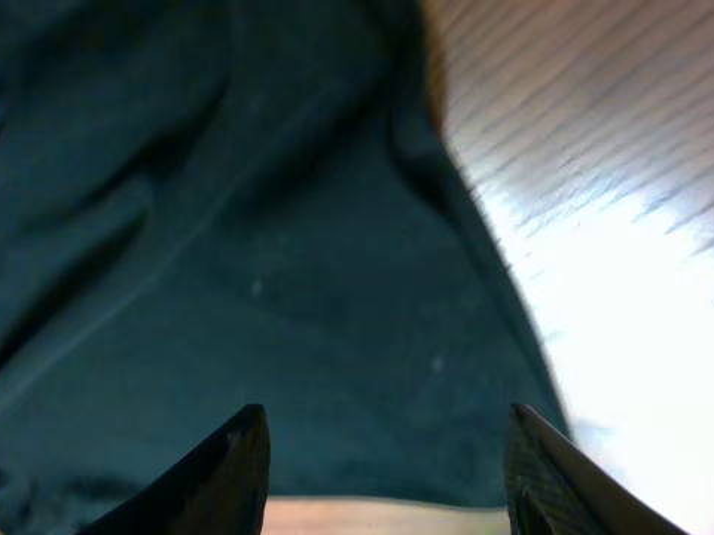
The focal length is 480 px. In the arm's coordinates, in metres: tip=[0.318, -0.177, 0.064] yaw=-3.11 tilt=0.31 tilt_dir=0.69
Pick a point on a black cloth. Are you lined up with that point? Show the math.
Black cloth: at (203, 244)
Where the gripper would land: (444, 243)
Offset right in the image ≈ -0.088 m
Offset up in the image ≈ -0.013 m
Image right, in the arm's axes = (cos(yaw), sin(yaw)) = (cos(-3.11), sin(-3.11)) = (-1.000, -0.032)
Image up, in the arm's axes = (-sin(yaw), cos(yaw)) = (0.032, -1.000)
Move = offset right · image right + offset up · image up = -0.088 · (-1.000, -0.032) + (-0.013) · (0.032, -1.000) = (0.088, 0.016) m
New position = tip + move = (0.318, -0.177) + (0.088, 0.016) = (0.406, -0.161) m
Distance to move = √(0.088² + 0.016²) = 0.089 m
Lined up (within 0.02 m)? 0.089 ≥ 0.02, so no
